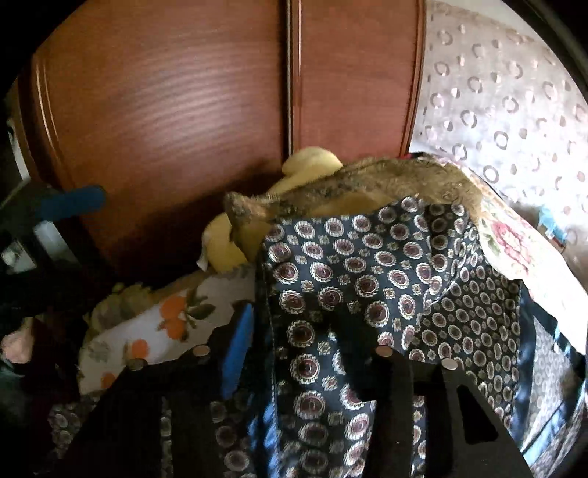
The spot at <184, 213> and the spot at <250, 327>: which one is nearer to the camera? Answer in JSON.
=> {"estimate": "spot at <250, 327>"}
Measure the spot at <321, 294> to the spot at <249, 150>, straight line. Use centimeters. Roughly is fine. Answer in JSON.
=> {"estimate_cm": 59}
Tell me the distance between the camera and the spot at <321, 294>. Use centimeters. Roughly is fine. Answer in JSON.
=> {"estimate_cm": 13}
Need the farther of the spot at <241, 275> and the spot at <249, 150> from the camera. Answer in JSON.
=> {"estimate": "spot at <249, 150>"}
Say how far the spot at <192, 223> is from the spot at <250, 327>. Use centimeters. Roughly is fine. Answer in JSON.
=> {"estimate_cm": 63}
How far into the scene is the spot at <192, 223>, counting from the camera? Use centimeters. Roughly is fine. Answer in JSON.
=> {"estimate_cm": 65}
